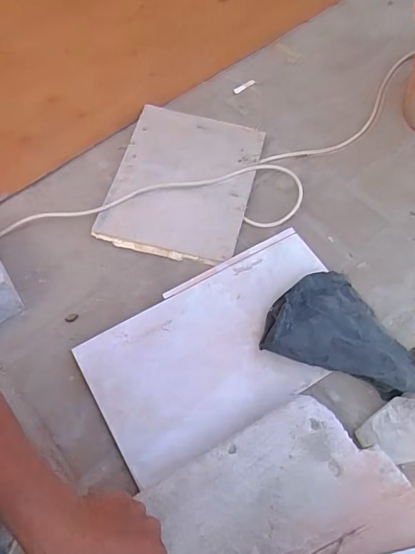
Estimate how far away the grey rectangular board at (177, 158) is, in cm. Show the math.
Opposite edges: (200, 116), (162, 257)
Physical size ≈ 25.7 cm
Size in the image = √((200 - 162)² + (257 - 116)²) = 146 px
Focal length ≈ 440 px
Depth = focal length × physical size / size in the image = 440 × 25.7 / 146 = 77.5 cm
